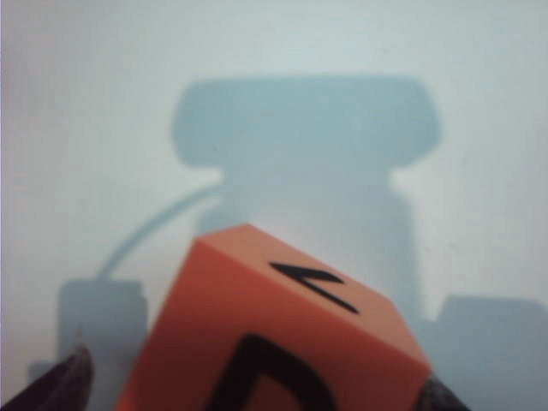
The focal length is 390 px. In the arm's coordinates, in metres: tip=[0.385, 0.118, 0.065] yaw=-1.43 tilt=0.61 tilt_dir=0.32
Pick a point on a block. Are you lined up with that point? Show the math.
Block: pixel (263, 329)
Where the gripper would land if lowered vertically: (242, 355)
Offset right in the picture: about 0.008 m
Offset up in the picture: about 0.012 m
Picture right, in the arm's axes = (cos(yaw), sin(yaw)) = (cos(-1.43), sin(-1.43)) = (0.140, -0.990)
Picture up, in the arm's axes = (-sin(yaw), cos(yaw)) = (0.990, 0.140)
Move = offset right * picture right + offset up * picture up = 0.008 * (0.140, -0.990) + 0.012 * (0.990, 0.140) = (0.013, -0.006) m
New position = tip + move = (0.385, 0.118) + (0.013, -0.006) = (0.398, 0.112) m
Length of the move = sqrt(0.013^2 + (-0.006)^2) = 0.014 m
Lined up (within 0.02 m)? 0.014 < 0.02, so yes
